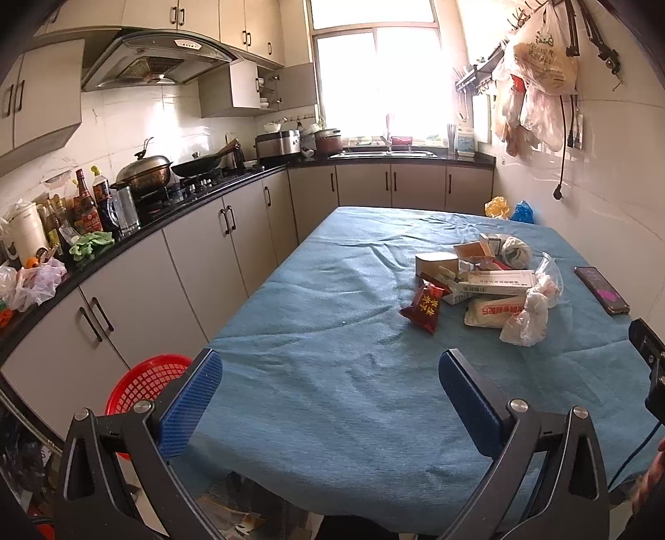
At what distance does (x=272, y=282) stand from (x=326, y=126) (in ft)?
6.923

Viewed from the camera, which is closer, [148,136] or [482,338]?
[482,338]

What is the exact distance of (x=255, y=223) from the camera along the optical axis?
140.9cm

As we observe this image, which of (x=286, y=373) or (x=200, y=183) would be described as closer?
(x=286, y=373)

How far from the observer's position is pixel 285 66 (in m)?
1.719

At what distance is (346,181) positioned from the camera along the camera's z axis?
1670mm

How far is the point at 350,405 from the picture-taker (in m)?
0.219

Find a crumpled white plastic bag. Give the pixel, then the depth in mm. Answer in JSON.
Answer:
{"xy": [527, 315], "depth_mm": 226}

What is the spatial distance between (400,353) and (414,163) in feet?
5.053

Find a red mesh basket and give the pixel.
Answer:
(140, 382)

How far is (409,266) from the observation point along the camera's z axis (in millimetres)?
438

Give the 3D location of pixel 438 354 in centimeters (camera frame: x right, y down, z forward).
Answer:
(12.1, 8.8, 26.0)

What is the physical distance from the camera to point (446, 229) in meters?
0.576

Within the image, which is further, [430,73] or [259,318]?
[430,73]

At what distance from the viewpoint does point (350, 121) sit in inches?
76.60

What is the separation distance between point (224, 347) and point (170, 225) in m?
0.765

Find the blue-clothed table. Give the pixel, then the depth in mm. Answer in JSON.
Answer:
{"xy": [332, 393], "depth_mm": 232}

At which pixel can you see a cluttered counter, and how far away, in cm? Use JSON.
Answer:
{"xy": [124, 232], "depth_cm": 67.7}

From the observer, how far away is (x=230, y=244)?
47.61 inches

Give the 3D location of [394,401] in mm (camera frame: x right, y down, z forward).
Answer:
(61, 119, 217)

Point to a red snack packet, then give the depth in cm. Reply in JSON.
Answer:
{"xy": [424, 307], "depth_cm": 29.8}

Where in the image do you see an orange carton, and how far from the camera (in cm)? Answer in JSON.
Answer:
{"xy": [472, 250], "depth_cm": 33.5}

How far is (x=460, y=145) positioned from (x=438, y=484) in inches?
85.63
